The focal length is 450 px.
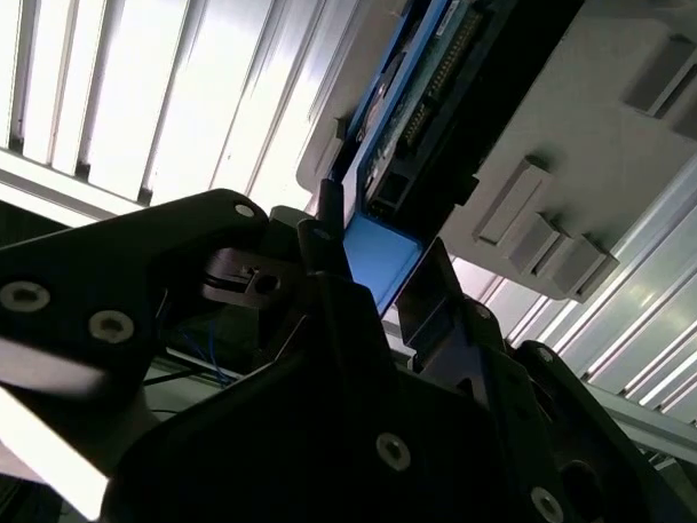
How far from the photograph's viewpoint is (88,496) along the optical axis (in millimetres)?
60

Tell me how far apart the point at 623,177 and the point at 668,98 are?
2.10 inches

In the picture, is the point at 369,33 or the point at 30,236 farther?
the point at 30,236

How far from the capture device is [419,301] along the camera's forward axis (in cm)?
13.6

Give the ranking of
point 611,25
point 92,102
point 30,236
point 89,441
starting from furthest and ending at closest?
point 30,236, point 92,102, point 611,25, point 89,441

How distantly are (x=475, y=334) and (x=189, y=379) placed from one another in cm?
129.0

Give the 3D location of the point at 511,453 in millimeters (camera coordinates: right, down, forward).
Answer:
(26, 31, 73)

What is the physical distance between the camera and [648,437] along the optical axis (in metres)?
0.395

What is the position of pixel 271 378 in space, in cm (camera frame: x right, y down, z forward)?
(-1.3, 2.0, 7.6)

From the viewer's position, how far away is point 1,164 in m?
0.275

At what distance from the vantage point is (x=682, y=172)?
0.278 m

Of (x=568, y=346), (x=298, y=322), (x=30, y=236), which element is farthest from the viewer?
(x=30, y=236)

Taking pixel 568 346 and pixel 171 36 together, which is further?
pixel 568 346

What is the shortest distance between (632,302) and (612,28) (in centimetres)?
19.0

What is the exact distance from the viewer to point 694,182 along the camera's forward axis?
11.07 inches

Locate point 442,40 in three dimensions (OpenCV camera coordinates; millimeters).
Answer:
(25, -58, 118)

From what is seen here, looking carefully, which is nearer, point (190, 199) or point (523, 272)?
point (190, 199)

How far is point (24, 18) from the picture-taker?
0.236m

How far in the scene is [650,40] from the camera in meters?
0.236

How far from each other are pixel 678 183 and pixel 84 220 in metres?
0.380

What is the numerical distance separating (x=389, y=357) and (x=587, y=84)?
0.234 metres

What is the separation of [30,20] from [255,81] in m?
0.122

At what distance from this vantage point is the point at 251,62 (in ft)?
0.812
